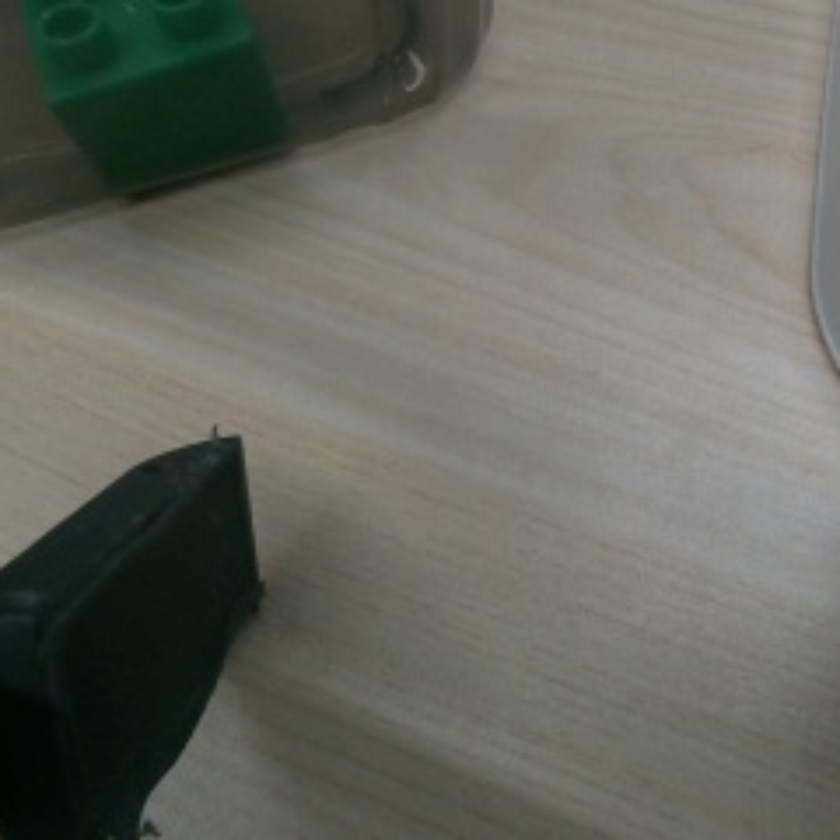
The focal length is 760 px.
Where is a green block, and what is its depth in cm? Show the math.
Pixel: (159, 89)
Edges: (49, 105), (259, 48)
Size in pixels = sqrt((259 - 49)^2 + (105 - 48)^2) = 218 px
Physical size ≈ 3.1 cm
Distance = focal length * physical size / size in pixels = 760 * 3.1 / 218 = 10.8 cm
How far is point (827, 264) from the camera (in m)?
0.116
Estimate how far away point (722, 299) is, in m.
0.120
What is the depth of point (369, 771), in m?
0.088
